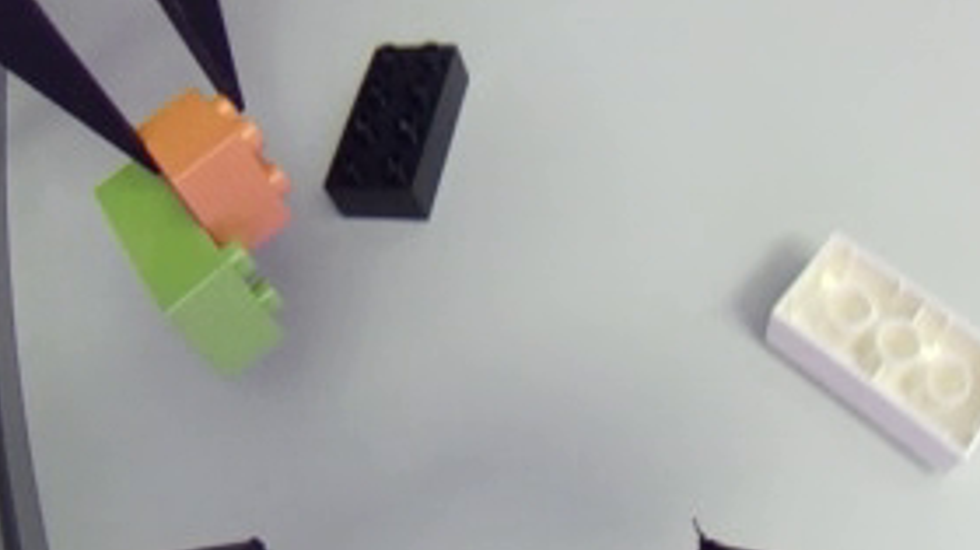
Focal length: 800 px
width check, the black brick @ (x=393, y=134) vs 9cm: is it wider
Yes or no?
no

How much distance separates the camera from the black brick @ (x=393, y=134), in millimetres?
250mm

